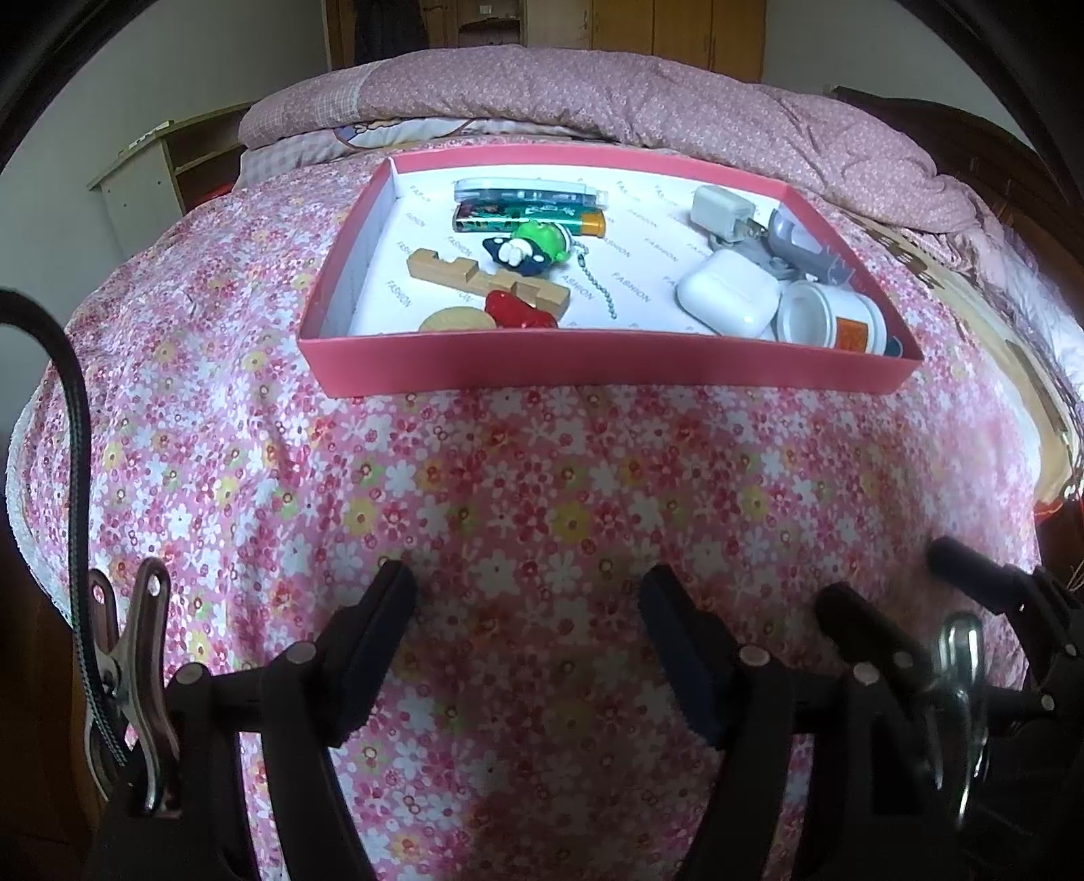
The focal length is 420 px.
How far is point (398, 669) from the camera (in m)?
0.105
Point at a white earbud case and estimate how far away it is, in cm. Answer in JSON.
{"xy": [729, 291], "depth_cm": 15.6}
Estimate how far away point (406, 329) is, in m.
0.163
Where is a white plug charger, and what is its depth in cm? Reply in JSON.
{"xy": [717, 213], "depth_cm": 19.0}
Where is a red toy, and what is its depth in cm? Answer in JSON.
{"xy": [517, 309], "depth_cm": 15.5}
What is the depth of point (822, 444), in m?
0.144
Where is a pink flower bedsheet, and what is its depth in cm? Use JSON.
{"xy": [514, 474], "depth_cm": 13.5}
